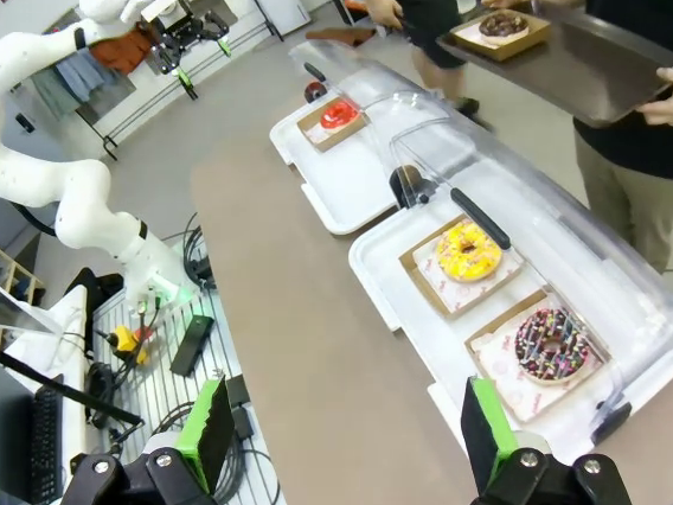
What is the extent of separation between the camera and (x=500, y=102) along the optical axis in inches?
81.49

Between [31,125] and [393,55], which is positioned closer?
[393,55]

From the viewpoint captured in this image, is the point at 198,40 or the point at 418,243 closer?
the point at 418,243

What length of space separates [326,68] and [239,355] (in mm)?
539

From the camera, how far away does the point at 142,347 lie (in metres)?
0.971

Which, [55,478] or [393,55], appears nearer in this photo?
[55,478]

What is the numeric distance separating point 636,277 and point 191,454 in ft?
1.353

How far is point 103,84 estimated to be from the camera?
3.555m

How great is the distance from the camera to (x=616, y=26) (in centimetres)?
52.2

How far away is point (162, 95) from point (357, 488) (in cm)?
432.5

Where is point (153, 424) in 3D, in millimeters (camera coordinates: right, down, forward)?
(-411, 385, 852)

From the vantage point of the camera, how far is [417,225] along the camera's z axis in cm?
68.0

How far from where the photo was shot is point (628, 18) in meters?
0.508

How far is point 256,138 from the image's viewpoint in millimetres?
1078

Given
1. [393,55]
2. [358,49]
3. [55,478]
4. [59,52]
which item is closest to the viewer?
[59,52]

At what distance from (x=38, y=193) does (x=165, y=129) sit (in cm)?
319.1

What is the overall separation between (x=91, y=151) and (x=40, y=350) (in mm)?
3419

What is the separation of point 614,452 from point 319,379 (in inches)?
16.24

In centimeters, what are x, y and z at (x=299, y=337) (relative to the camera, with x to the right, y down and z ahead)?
(-5.8, 13.2, 66.3)

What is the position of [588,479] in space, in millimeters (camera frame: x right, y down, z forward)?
(58, 51, 77)

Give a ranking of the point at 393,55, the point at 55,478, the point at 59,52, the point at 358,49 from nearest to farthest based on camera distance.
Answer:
the point at 59,52 → the point at 55,478 → the point at 393,55 → the point at 358,49

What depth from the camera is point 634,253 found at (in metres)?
0.372

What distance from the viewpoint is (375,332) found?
614 mm
